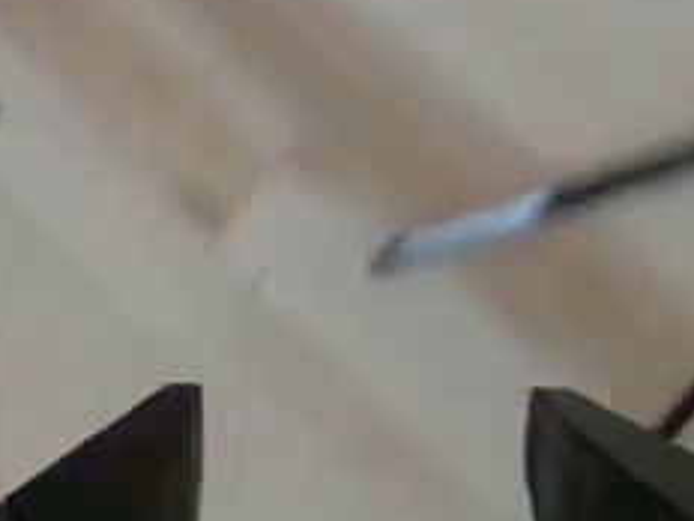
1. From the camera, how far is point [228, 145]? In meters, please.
That's 0.291 meters.
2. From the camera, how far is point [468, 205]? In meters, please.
That's 0.267 meters.
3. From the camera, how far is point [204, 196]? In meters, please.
That's 0.298 meters.
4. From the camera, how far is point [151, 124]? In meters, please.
That's 0.300 meters.
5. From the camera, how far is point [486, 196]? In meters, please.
That's 0.265 meters.
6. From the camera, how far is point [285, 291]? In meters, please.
That's 0.293 meters.
